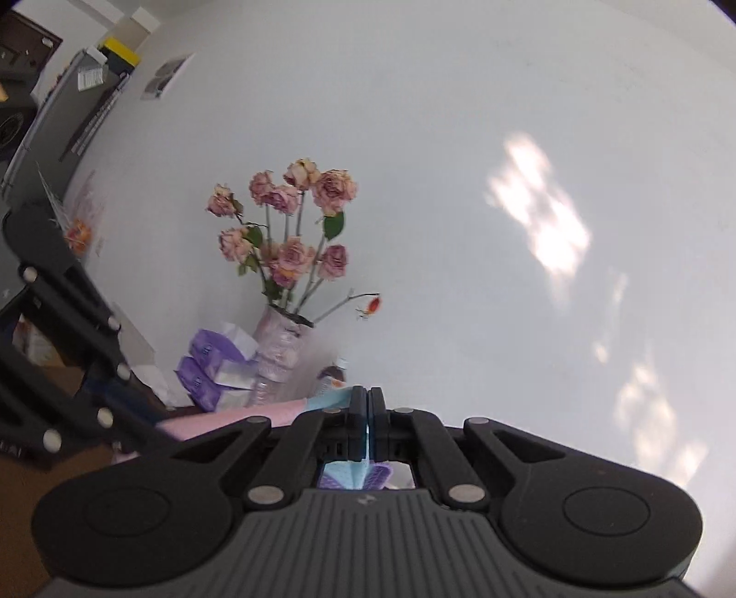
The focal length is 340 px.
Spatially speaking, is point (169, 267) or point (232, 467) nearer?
point (232, 467)

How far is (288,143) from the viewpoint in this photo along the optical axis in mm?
971

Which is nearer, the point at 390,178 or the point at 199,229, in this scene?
the point at 390,178

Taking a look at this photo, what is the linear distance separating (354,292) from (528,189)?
48.0 centimetres

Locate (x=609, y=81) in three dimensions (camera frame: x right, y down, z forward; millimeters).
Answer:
(672, -638, 607)

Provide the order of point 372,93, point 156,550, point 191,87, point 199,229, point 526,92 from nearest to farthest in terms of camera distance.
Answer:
point 156,550 → point 526,92 → point 372,93 → point 199,229 → point 191,87

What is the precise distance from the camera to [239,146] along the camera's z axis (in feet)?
3.454

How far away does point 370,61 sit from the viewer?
2.948 ft

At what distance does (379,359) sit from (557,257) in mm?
463

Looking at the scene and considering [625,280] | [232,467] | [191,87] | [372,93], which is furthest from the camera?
[191,87]

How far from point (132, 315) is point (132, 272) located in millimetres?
189

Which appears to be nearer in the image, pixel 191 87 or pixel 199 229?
pixel 199 229

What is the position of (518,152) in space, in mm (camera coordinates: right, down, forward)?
(363, -384, 707)

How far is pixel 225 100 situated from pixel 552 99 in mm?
1218

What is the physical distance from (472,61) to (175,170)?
1184 millimetres

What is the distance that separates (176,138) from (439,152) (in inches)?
46.77

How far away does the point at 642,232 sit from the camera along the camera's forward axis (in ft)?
1.931

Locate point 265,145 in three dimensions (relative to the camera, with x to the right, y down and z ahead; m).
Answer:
(-0.340, -0.550, 1.009)

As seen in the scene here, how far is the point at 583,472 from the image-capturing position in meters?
0.055

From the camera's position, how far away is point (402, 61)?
0.854m

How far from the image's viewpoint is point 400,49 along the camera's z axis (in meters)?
0.862

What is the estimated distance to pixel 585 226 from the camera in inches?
25.26

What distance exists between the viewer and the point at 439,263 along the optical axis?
29.83 inches
